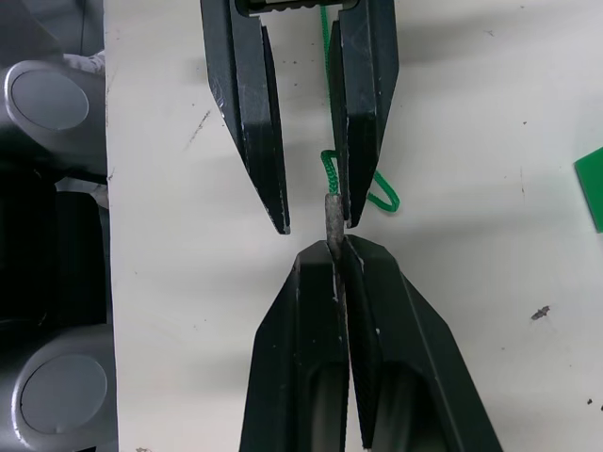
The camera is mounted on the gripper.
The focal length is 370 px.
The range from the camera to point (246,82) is 4in.
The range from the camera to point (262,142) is 4in.
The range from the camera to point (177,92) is 7in.
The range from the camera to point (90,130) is 13in.
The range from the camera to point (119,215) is 6in.
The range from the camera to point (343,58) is 4in.
